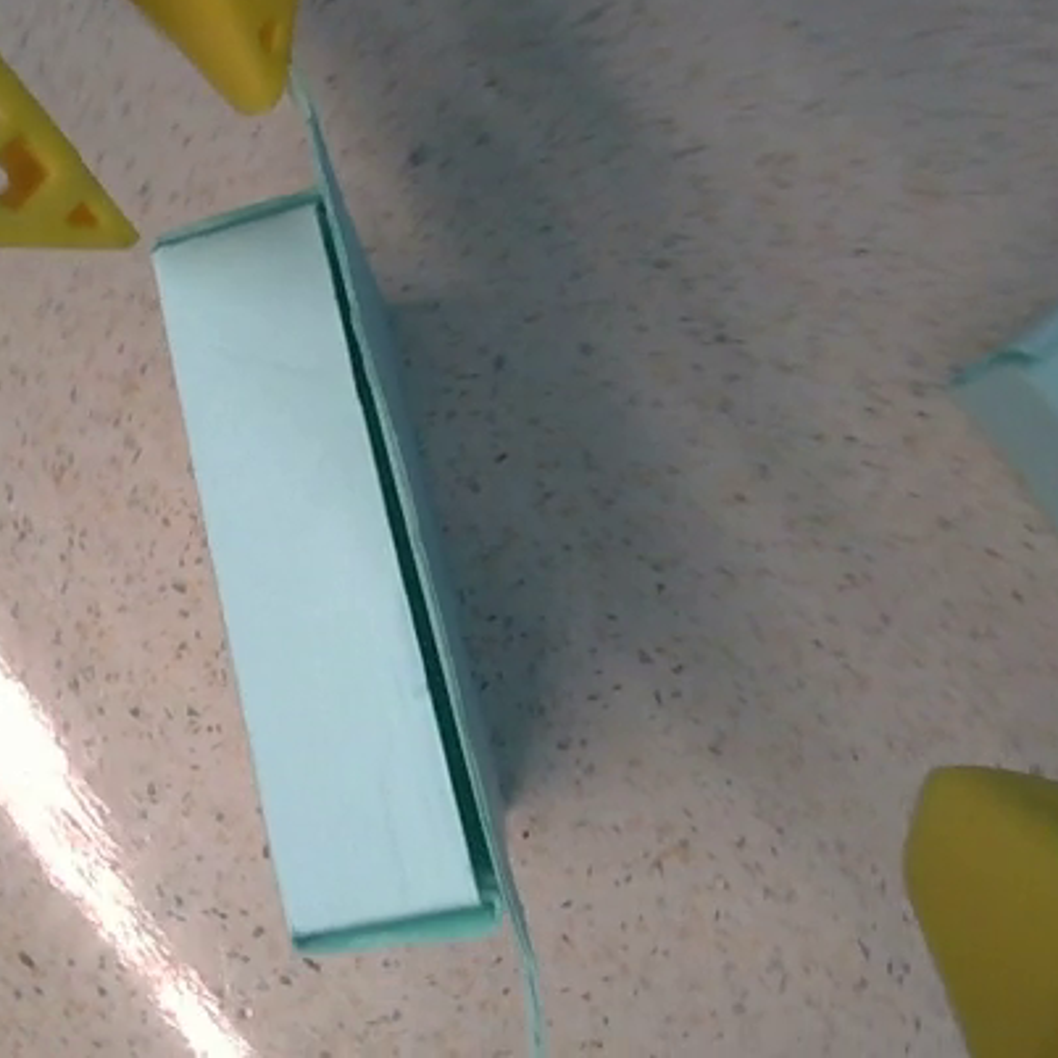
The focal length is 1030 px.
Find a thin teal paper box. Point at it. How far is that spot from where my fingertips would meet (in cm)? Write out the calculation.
Where the fingertips would meet: pixel (395, 819), depth ~ 9.3 cm
Thin teal paper box: pixel (380, 801), depth ~ 19.9 cm
Ahead = object depth - fingertip depth = 19.9 - 9.3 = 10.6 cm
Right of the fingertips ~ -0.1 cm
Down from the fingertips ~ 3.6 cm
Total distance = sqrt(ahead**2 + right**2 + down**2) = sqrt(10.6**2 + (-0.1)**2 + 3.6**2) = 11.2 cm
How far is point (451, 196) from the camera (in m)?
0.326
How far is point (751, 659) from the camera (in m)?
0.296
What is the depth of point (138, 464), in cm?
32.3
